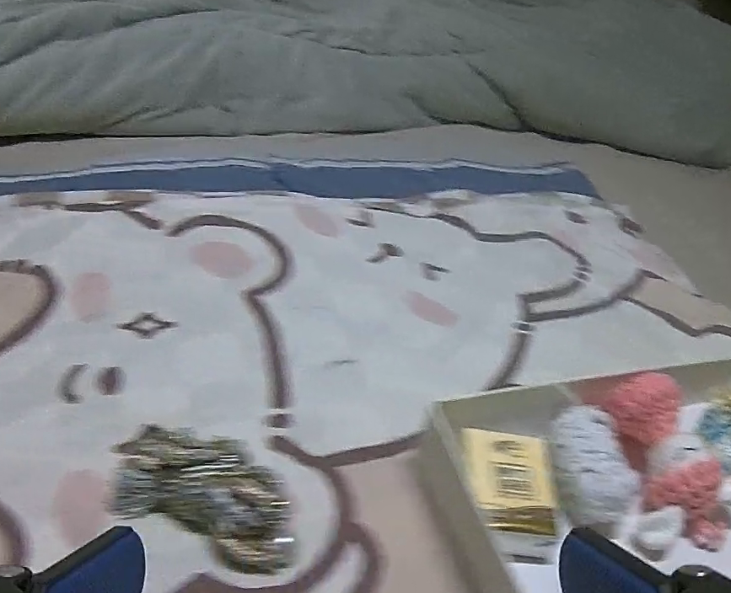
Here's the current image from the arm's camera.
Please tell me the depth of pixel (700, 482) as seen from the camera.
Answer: Approximately 0.347 m.
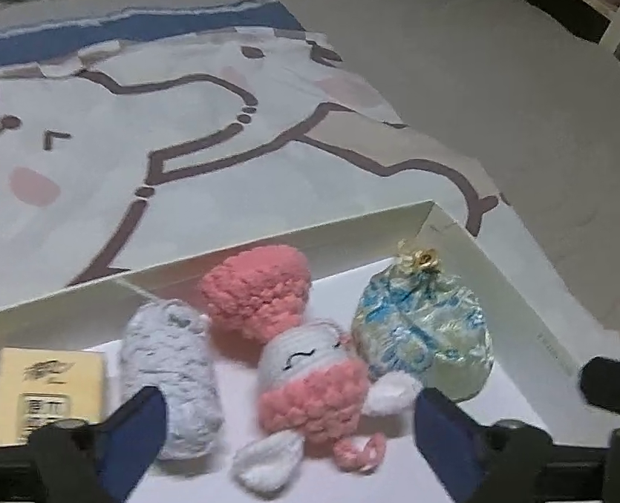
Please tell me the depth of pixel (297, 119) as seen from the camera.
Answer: Approximately 0.470 m.
